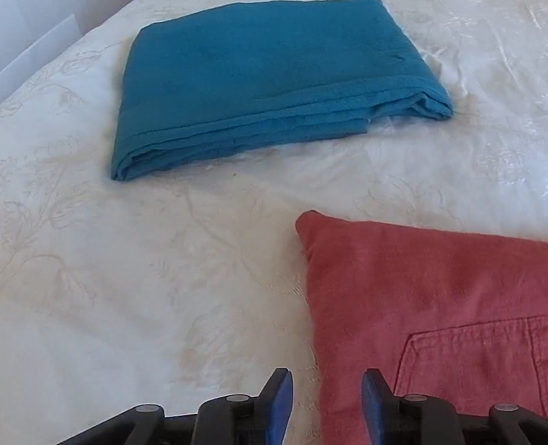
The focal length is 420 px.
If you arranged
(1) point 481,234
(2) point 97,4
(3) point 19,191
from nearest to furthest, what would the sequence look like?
(1) point 481,234, (3) point 19,191, (2) point 97,4

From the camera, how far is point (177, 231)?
0.306 meters

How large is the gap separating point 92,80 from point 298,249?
0.346 m

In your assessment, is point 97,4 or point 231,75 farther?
point 97,4

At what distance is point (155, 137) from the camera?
1.116 feet

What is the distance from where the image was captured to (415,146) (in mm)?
344

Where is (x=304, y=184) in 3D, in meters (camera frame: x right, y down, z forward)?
(0.024, -0.030, 0.325)

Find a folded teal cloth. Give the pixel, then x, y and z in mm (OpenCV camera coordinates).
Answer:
(271, 81), at (-5, -135, 380)

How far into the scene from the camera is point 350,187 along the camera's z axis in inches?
12.59

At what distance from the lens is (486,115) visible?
368 mm

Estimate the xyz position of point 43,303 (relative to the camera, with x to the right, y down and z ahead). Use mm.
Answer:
(-172, 53, 268)

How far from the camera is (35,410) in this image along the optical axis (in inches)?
8.62

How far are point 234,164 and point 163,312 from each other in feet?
0.463

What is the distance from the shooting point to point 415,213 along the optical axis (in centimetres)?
29.6

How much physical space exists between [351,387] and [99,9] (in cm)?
153.7

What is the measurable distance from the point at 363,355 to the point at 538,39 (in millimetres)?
577

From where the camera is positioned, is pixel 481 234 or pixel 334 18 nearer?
pixel 481 234

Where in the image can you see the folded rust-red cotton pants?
(498,325)

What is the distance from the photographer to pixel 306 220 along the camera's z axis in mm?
278
